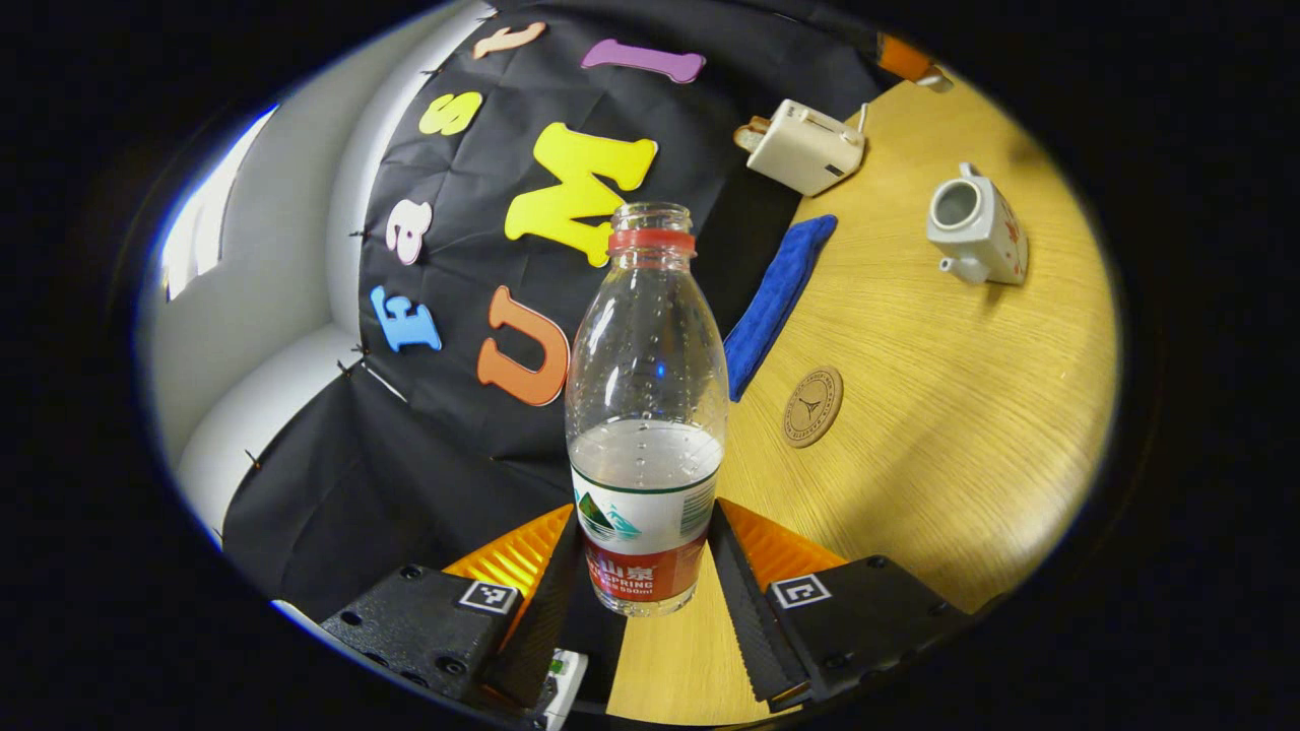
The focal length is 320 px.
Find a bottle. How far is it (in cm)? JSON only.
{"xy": [647, 367], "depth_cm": 9.5}
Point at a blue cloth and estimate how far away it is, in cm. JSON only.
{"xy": [752, 338], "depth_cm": 53.9}
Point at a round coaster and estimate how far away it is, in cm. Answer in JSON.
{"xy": [819, 392], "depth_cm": 32.0}
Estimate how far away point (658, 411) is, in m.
0.094
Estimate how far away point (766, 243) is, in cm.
54.9
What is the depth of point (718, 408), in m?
0.104
